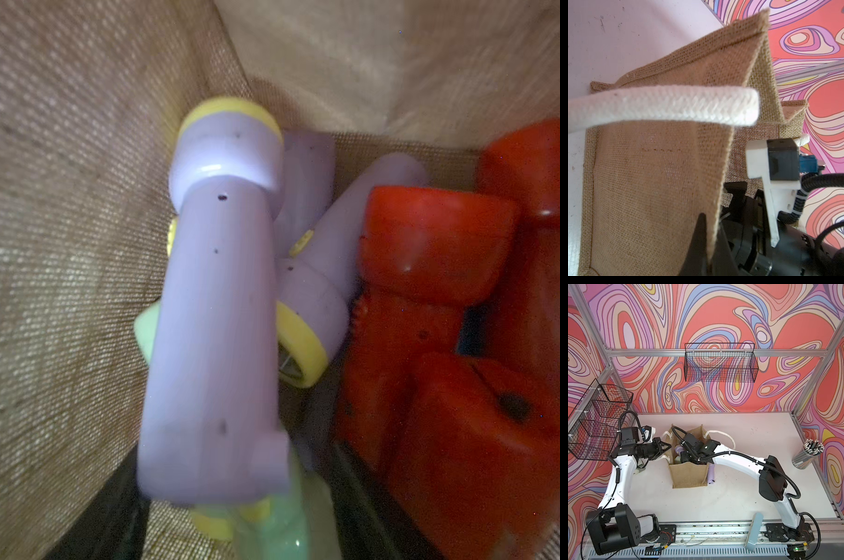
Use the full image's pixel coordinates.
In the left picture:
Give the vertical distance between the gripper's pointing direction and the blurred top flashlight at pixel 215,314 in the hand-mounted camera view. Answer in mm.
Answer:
45 mm up relative to the gripper axis.
